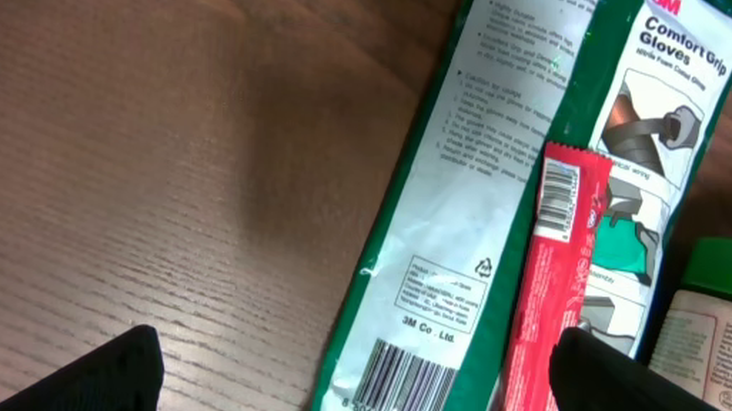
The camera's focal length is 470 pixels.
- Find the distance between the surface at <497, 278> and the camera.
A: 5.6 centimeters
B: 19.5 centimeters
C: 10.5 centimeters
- B
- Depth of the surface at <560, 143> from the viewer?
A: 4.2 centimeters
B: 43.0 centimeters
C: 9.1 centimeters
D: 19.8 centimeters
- D
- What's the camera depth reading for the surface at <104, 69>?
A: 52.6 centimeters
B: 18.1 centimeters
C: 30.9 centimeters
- B
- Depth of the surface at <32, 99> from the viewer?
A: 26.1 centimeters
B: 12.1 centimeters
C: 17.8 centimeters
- C
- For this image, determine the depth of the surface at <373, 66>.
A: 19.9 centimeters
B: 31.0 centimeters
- A
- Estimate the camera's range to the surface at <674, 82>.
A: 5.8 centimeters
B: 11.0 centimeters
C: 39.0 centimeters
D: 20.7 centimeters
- D
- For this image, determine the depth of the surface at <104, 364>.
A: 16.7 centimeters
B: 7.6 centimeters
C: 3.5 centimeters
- B
